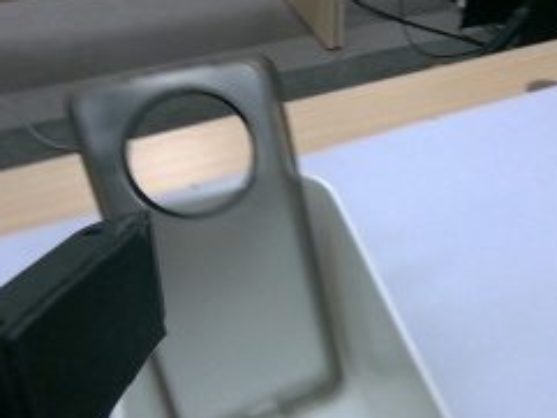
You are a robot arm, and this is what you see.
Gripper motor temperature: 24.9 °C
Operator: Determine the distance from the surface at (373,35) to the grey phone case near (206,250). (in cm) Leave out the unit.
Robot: 177.7
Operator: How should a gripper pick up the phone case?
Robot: Grip it gently by its edge so the thin case doesn't bend or slip.
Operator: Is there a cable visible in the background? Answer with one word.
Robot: Yes
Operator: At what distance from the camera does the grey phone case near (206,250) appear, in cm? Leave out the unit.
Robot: 22.0
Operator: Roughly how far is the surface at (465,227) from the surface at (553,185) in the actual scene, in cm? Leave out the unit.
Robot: 8.5
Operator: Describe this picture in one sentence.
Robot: A translucent grey phone case with a large round camera cutout leans in a white container on a table, with a dark gripper part at the left.
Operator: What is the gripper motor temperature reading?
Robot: 24.9 °C
